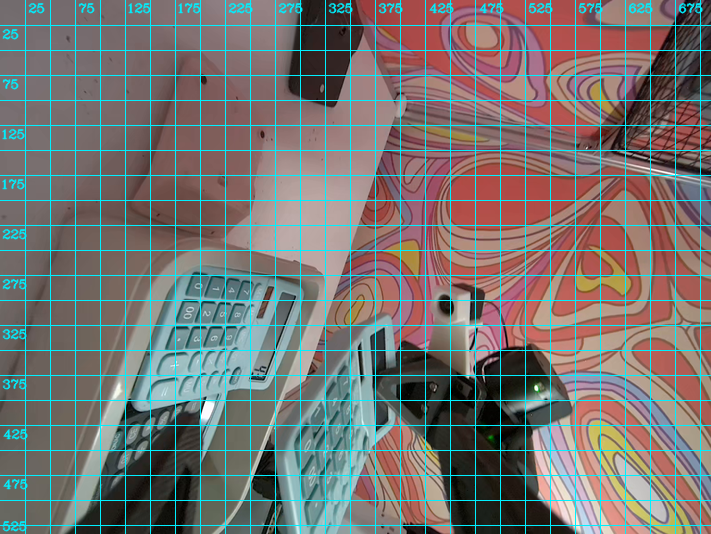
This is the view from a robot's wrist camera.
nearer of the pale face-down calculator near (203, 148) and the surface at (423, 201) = The pale face-down calculator near (203, 148)
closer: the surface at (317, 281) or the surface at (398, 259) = The surface at (317, 281)
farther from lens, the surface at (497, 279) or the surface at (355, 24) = The surface at (497, 279)
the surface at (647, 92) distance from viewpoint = 29.2 centimeters
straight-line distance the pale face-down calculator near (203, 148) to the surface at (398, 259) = 59.3 centimeters
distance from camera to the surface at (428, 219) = 77.9 centimeters
